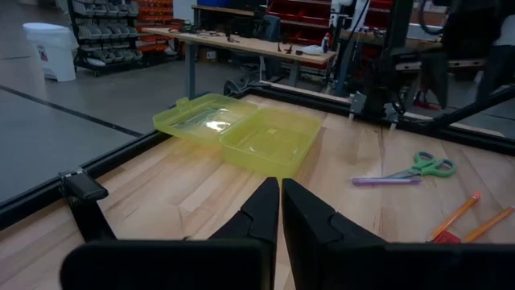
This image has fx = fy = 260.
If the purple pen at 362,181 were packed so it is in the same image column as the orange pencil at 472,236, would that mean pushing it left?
no
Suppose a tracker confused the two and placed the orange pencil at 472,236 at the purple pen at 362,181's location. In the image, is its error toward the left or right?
left
